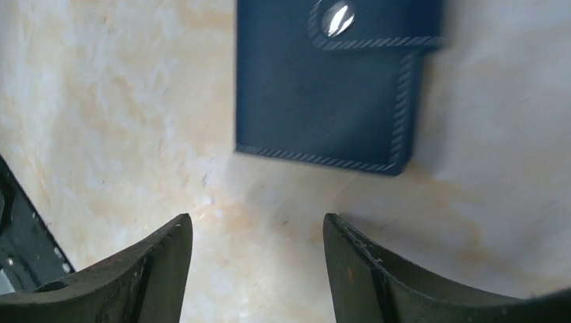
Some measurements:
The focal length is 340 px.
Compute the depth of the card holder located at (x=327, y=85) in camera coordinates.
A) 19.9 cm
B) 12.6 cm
B) 12.6 cm
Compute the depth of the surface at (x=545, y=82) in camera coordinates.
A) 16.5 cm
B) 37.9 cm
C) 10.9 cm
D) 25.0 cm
C) 10.9 cm
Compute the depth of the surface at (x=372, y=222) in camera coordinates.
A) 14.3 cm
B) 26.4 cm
A) 14.3 cm
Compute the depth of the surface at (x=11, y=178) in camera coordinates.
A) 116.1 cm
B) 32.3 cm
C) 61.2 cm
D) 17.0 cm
B) 32.3 cm
